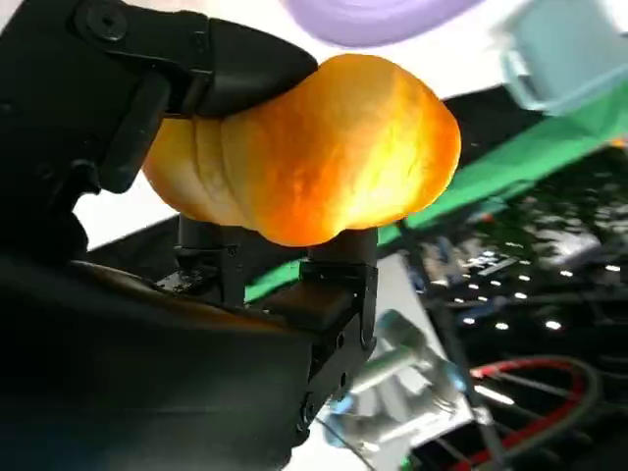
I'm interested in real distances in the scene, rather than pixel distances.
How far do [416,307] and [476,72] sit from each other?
2201mm

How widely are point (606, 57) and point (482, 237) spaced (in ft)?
13.763

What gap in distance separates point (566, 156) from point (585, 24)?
28.34 inches

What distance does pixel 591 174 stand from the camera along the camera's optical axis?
362.3 cm

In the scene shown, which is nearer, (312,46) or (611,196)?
(312,46)

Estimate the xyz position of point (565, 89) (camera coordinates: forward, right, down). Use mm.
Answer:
(339, 224, -134)

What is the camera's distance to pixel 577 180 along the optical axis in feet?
12.095

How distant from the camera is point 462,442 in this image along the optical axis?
3053 mm

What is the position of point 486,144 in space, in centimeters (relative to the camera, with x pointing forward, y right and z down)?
(79.1, 35.5, -19.6)

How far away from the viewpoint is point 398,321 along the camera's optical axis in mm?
1458

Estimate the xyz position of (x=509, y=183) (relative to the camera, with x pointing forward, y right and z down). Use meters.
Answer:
(0.902, 0.461, -0.133)

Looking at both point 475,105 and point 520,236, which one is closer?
point 475,105

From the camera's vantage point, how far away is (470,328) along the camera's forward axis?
171.71 inches

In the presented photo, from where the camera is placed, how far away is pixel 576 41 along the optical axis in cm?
33.0

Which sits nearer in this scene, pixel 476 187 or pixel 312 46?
pixel 312 46

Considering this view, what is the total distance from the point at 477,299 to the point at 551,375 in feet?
3.400

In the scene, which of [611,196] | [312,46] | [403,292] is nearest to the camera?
[312,46]

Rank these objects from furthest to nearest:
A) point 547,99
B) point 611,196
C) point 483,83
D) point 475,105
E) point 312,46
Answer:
point 611,196 → point 475,105 → point 483,83 → point 547,99 → point 312,46

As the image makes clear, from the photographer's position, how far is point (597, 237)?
3799 mm

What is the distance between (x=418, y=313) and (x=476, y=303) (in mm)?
2246

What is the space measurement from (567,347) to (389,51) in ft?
15.863

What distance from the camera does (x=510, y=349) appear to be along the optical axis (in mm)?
4230

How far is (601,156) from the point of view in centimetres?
356.8
